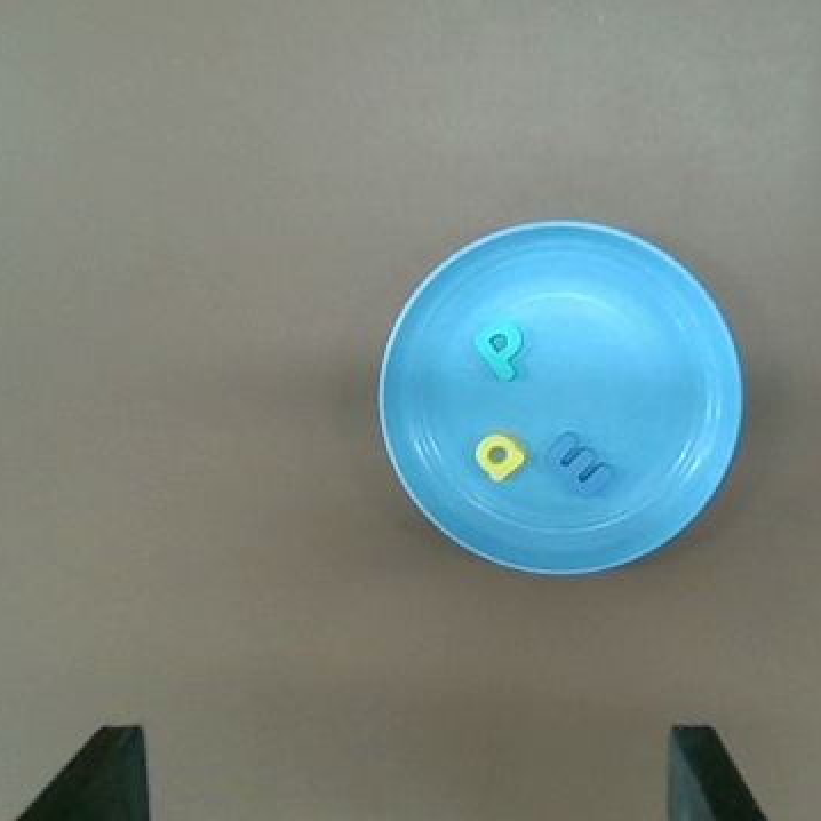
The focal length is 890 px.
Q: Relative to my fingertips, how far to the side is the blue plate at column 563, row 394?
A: For the blue plate at column 563, row 394: 6.5 centimeters right.
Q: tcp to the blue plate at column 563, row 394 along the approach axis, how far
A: Roughly 34.5 centimeters ahead of the tips.
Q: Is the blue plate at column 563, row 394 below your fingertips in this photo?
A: No.
